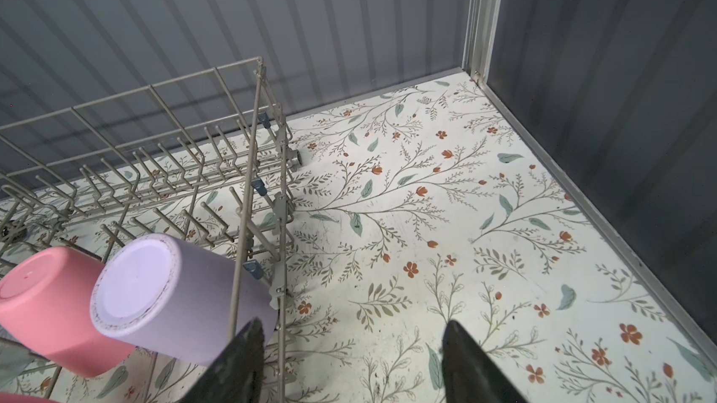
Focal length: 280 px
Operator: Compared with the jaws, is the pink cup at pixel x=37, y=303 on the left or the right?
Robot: Left for the pink cup at pixel x=37, y=303.
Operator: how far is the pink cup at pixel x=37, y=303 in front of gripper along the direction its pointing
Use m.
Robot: Roughly 0.096 m ahead of the tips.
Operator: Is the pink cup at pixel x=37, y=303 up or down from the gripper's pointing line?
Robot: The gripper should go down.
